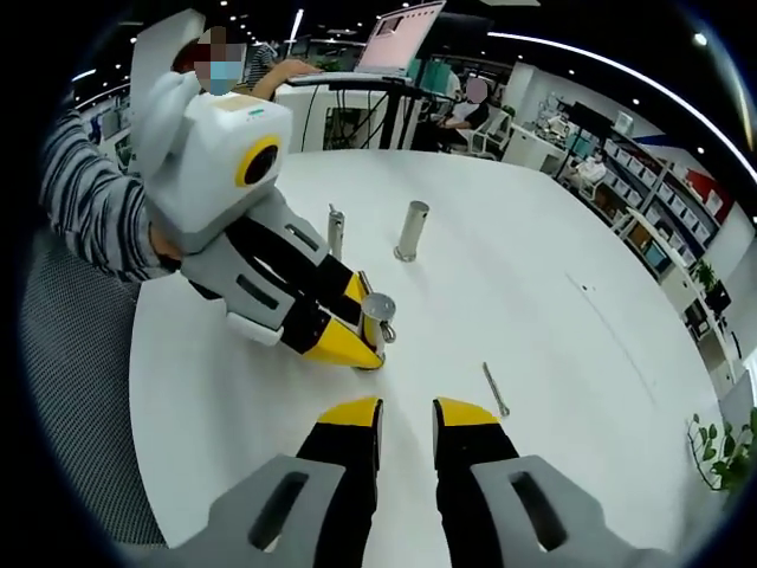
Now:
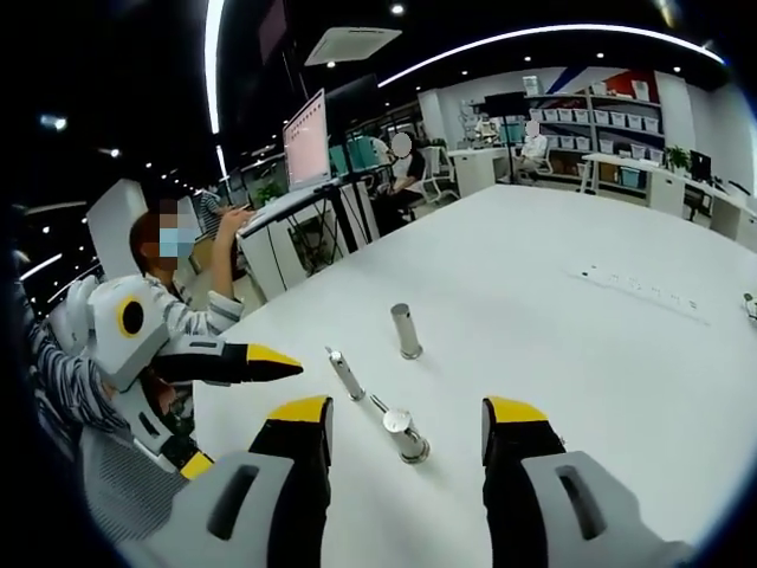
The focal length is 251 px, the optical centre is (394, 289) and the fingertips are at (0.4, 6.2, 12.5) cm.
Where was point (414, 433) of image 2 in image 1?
[390, 329]
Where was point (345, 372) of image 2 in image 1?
[338, 235]
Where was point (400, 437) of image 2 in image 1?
[372, 323]
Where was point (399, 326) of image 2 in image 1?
[409, 221]
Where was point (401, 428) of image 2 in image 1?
[378, 318]
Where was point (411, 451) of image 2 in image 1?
[376, 342]
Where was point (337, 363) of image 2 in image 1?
[335, 222]
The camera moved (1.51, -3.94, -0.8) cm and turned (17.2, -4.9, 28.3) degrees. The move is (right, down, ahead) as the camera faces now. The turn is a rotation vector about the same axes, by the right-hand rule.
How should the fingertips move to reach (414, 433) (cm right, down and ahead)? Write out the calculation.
In image 1: (390, 329)
Lens distortion: too large to triangulate
Estimated depth ≈ 15.1 cm
Right of the camera ≈ 1.4 cm
Down from the camera ≈ 9.9 cm
From the fingertips = (right, down, depth) − fingertips = (1.4, 9.9, 15.1) − (0.4, 6.2, 12.5) = (1.0, 3.7, 2.6) cm
Between the fingers? no
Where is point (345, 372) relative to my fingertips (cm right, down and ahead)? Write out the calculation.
In image 1: (338, 235)
Lens distortion: too large to triangulate
Estimated depth ≈ 22.4 cm
Right of the camera ≈ -4.6 cm
Down from the camera ≈ 7.8 cm
From the fingertips = (right, down, depth) − fingertips = (-4.6, 7.8, 22.4) − (0.4, 6.2, 12.5) = (-5.0, 1.6, 9.9) cm
Between the fingers? no
